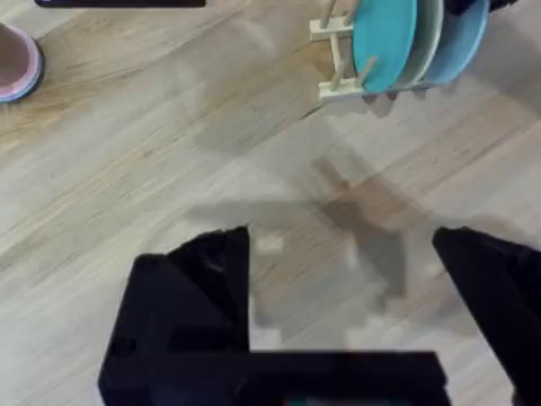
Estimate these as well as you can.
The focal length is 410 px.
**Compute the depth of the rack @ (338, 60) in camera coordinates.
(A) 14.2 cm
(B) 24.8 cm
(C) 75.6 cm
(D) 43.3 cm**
(D)

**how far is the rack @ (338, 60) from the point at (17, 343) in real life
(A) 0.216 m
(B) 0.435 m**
(B)

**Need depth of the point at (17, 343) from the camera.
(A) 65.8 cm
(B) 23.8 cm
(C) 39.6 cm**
(C)

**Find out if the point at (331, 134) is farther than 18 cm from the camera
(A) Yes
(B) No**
(A)

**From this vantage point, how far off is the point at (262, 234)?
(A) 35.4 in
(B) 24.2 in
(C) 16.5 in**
(C)

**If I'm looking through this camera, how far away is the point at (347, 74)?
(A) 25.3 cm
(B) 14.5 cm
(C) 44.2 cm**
(C)

